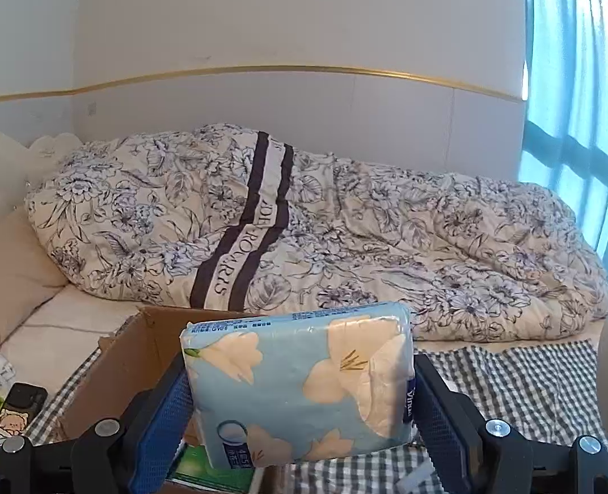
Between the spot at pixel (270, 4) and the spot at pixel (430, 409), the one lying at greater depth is the spot at pixel (270, 4).
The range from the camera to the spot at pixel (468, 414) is 2.8 inches.
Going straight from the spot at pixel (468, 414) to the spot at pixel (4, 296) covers 35.6 inches.
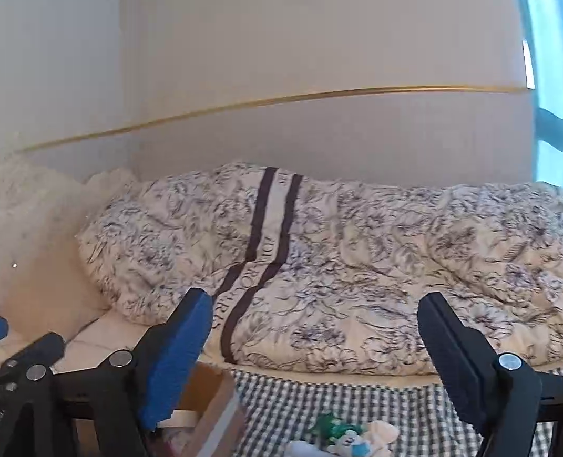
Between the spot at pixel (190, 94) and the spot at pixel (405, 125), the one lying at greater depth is the spot at pixel (190, 94).
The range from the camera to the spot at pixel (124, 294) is 35.4 inches.
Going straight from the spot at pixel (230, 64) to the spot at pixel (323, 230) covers 35.3 inches.
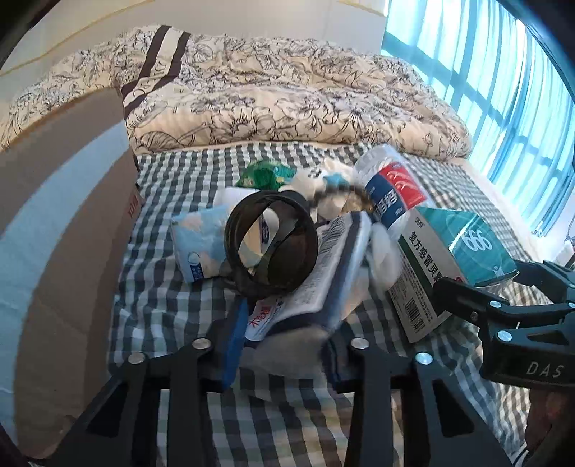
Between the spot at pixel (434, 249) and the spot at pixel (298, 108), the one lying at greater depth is the spot at pixel (298, 108).
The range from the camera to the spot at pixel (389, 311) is 6.4 inches.
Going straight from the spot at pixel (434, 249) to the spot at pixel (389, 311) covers 2.6 inches.
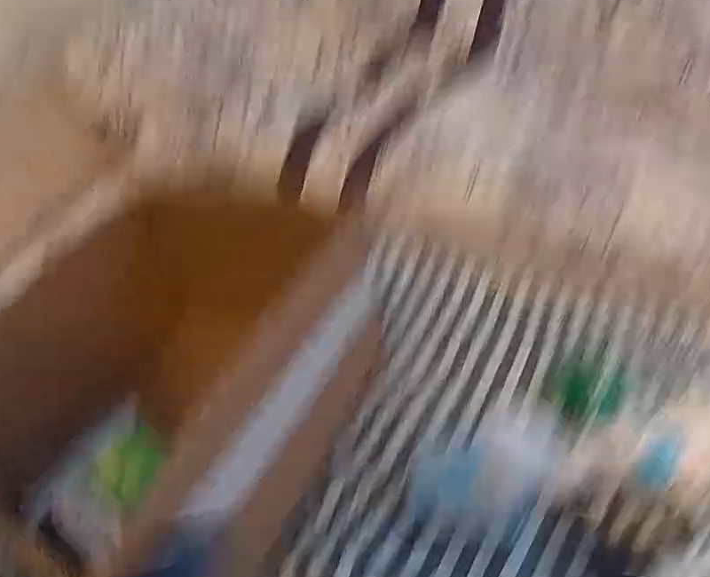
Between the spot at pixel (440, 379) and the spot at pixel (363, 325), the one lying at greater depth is the spot at pixel (440, 379).
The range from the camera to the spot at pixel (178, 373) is 17.8 inches.
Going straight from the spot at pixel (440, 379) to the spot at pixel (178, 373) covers 8.7 inches.
